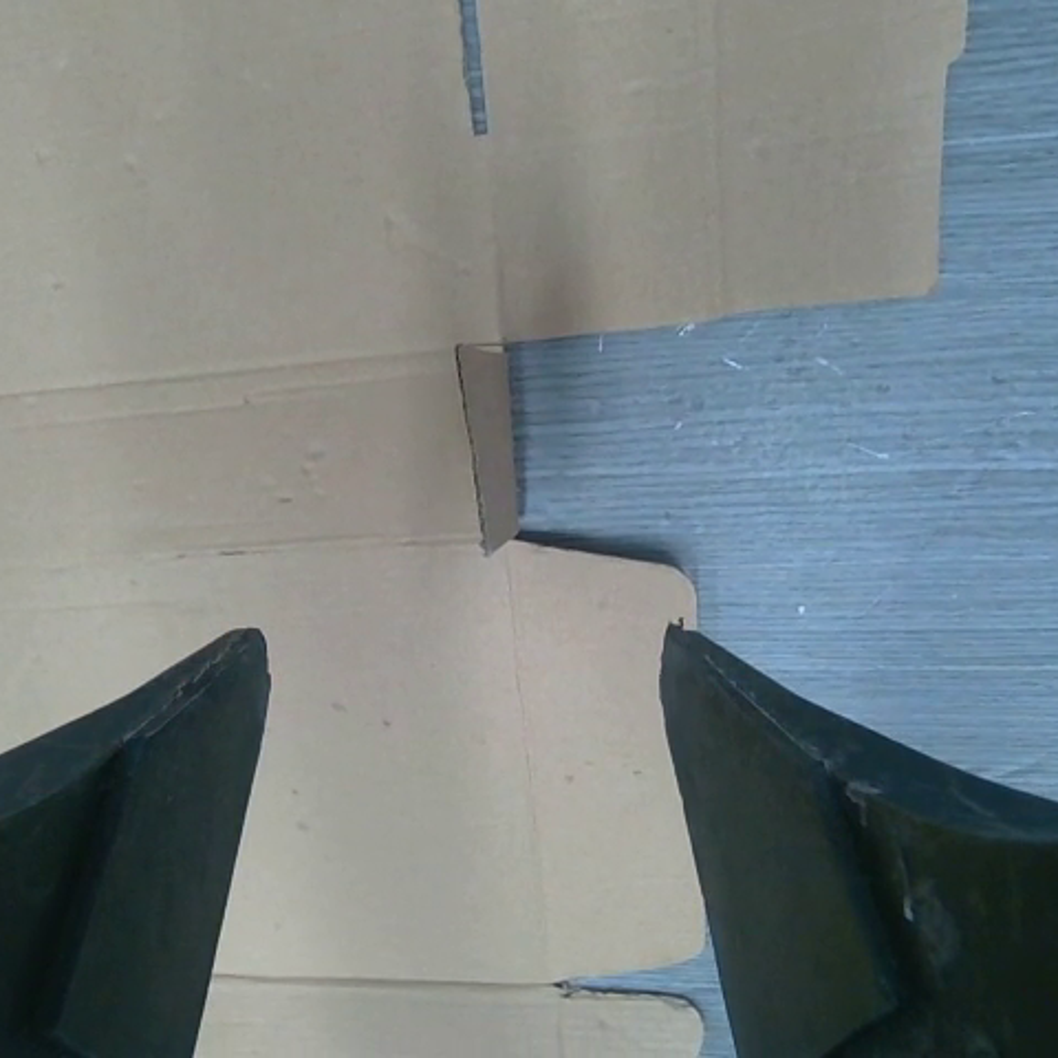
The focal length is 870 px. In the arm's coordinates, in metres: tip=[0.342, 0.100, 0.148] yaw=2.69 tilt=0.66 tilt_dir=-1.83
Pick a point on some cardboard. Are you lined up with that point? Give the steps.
Cardboard: at (135, 276)
Going straight down, the gripper lands at: (526, 500)
Error right in the image ≈ -0.126 m
Error up in the image ≈ 0.072 m
Image right, in the arm's axes = (cos(yaw), sin(yaw)) = (cos(2.69), sin(2.69)) = (-0.900, 0.436)
Image up, in the arm's axes = (-sin(yaw), cos(yaw)) = (-0.436, -0.900)
Move = error right · image right + error up · image up = -0.126 · (-0.900, 0.436) + 0.072 · (-0.436, -0.900) = (0.082, -0.120) m
Goal = tip + move = (0.342, 0.100) + (0.082, -0.120) = (0.424, -0.020) m
Distance to move = √(0.082² + (-0.120)²) = 0.145 m
Lined up (within 0.02 m)? 0.145 ≥ 0.02, so no
